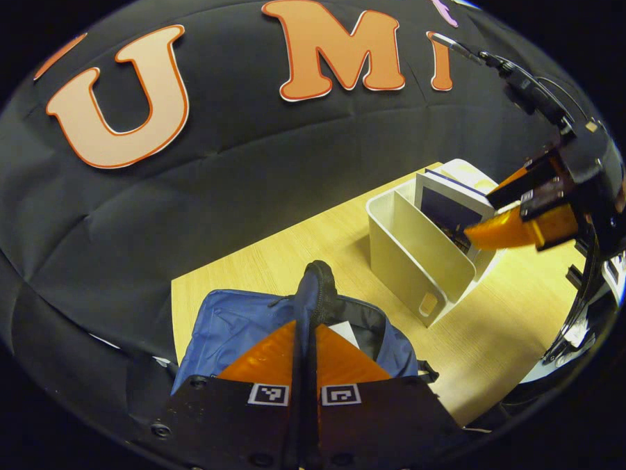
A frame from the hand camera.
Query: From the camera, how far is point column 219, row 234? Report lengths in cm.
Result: about 54.7 centimetres
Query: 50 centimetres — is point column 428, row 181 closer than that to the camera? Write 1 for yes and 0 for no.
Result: 1
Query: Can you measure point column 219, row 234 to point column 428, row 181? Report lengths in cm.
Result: about 50.2 centimetres
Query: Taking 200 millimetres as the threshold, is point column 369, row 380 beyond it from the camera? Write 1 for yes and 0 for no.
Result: 0
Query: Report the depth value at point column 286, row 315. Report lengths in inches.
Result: about 14.2 inches
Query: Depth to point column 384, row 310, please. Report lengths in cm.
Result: about 42.0 centimetres
